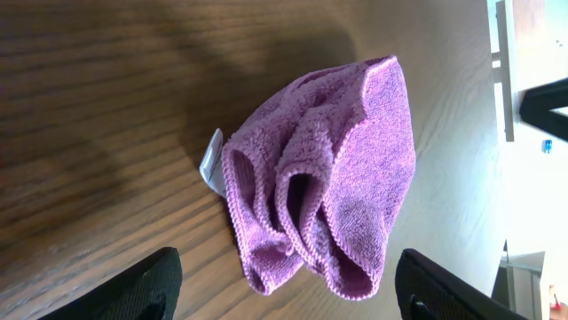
- what sideways move puts the gripper in line with the white tag?
- left: 3.6cm
- With respect to the gripper, is the purple cloth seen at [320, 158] located on the left or on the right?
- right
- Measured only along the gripper's pointing direction, how far away from the fingertips is the white tag?
- 5.4cm
- Along the approach direction, how far must the gripper still advance to reach the purple cloth?
- 3.0cm
